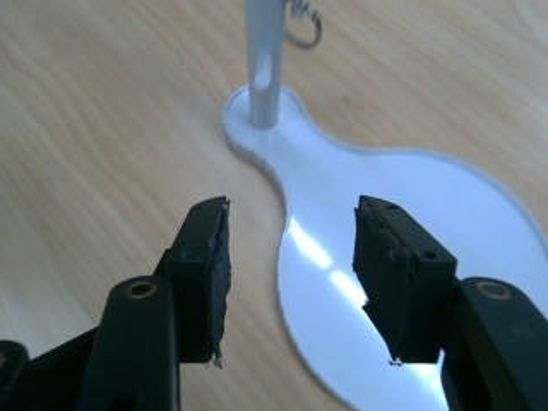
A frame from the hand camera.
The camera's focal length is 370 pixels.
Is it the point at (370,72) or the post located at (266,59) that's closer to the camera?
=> That would be the post located at (266,59).
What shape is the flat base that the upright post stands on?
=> It is a rounded paddle shape, with a small round end that widens into a large round one.
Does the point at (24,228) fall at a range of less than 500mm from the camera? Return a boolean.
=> true
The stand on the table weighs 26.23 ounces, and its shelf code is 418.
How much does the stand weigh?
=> 26.23 ounces
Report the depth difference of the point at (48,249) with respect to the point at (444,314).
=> Depth difference is 168mm.
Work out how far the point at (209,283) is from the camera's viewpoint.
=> Its depth is about 74mm.
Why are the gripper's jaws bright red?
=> They're black, not red.
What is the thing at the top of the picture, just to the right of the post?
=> It is a small metal ring.
